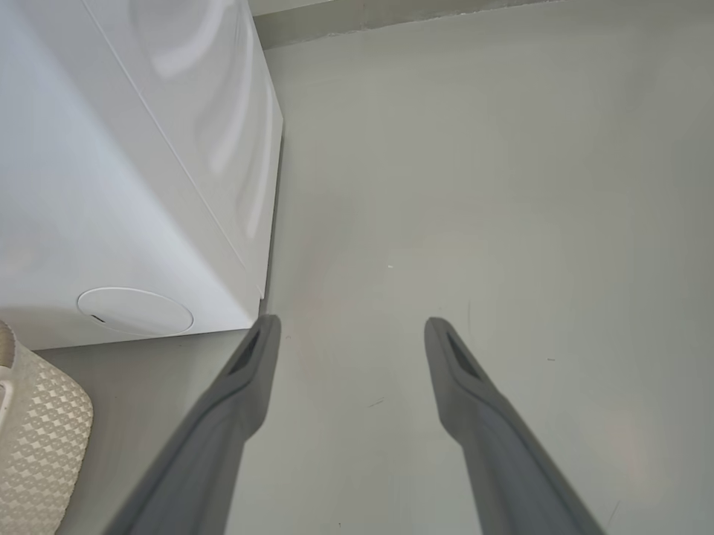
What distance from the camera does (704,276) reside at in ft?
1.197

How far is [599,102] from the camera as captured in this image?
1.764 ft

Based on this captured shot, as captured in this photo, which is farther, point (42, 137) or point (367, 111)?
point (367, 111)

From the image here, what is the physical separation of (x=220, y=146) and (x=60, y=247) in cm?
15.6

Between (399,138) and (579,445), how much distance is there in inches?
17.43

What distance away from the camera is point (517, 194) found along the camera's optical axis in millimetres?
464

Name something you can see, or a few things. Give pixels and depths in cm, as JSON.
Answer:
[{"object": "washing machine", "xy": [50, 186], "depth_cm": 21.6}]

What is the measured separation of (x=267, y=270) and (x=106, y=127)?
0.273 meters

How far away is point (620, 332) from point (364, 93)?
1.708 ft

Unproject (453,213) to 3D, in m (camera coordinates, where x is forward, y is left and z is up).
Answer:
(0.461, -0.121, 0.067)

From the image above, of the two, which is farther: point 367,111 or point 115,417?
point 367,111

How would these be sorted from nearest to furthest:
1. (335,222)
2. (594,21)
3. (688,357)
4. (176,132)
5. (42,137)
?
(42,137) < (176,132) < (688,357) < (335,222) < (594,21)

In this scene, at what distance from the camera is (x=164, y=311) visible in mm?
346

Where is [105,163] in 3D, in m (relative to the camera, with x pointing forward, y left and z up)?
(0.207, 0.147, 0.061)

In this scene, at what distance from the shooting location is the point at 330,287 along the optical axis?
1.393 ft

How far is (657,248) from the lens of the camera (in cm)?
39.2

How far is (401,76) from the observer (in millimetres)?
655

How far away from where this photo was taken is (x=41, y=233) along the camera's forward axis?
0.249m
